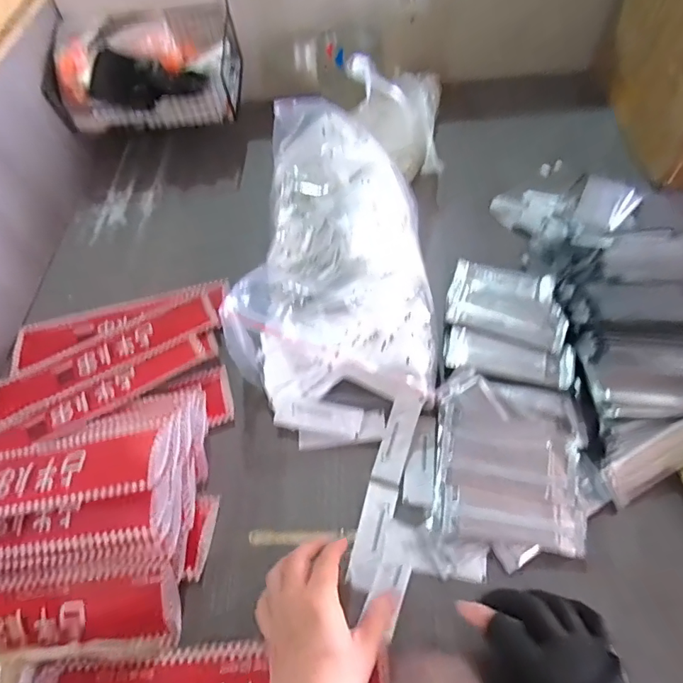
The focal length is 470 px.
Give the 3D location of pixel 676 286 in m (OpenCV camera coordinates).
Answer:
(0.341, -0.056, 0.476)

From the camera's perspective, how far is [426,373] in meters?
0.482

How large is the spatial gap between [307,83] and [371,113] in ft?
0.985

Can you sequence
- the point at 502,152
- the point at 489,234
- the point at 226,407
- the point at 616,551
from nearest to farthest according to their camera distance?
the point at 616,551 → the point at 226,407 → the point at 489,234 → the point at 502,152

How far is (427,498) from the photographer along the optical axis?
0.454 meters

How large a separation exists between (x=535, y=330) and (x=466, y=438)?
0.483 ft

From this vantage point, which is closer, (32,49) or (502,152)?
(32,49)

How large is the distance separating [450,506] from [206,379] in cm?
29.7

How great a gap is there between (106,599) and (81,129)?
26.78 inches

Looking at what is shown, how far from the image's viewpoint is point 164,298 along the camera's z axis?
621 mm

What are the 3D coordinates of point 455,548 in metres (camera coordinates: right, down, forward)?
(0.104, 0.189, 0.427)

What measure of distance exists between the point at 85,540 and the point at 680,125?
2.662 ft

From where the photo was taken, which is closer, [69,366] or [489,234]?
[69,366]

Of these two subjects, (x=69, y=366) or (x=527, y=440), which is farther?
(x=69, y=366)

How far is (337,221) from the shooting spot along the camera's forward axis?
0.517 metres

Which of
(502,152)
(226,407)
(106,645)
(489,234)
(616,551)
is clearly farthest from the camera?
(502,152)

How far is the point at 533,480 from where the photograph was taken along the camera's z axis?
1.433 ft

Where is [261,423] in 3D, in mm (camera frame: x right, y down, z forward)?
(-87, 89, 510)

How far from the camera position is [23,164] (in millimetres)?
624

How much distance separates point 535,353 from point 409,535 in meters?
0.228

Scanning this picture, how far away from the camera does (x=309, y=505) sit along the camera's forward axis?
0.463 m

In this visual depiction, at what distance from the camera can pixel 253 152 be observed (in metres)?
0.768

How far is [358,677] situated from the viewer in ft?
1.068
